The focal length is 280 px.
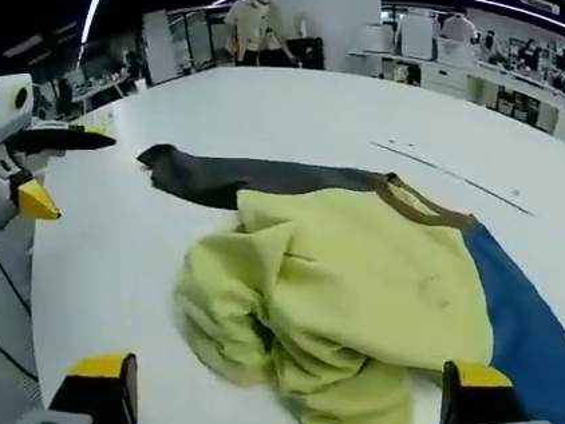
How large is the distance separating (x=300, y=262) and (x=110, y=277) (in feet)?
0.708

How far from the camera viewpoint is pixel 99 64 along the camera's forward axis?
4.328 meters

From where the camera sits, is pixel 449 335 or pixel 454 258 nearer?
pixel 449 335

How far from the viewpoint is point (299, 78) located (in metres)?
1.065

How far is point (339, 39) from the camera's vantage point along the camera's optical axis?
2305 millimetres

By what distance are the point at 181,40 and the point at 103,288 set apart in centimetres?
660.2

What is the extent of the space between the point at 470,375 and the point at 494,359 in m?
0.126

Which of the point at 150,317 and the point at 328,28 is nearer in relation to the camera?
the point at 150,317

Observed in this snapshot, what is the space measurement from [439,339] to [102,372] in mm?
208

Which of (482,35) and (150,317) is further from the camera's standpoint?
(482,35)

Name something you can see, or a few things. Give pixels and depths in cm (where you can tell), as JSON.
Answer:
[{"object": "person", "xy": [264, 20]}, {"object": "thin pale strip", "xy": [451, 173], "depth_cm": 38.0}, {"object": "black sleeve", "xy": [230, 174]}, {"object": "blue sleeve", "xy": [538, 341]}]

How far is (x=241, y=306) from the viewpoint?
169mm

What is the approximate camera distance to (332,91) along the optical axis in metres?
0.817

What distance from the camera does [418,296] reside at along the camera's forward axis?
20.7cm

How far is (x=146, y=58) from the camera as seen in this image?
4.900 meters

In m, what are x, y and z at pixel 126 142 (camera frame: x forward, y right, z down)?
(0.631, -0.397, -0.184)

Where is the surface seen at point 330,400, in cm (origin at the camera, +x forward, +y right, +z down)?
(14.5, 2.9, 11.6)

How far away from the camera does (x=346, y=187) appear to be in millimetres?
351
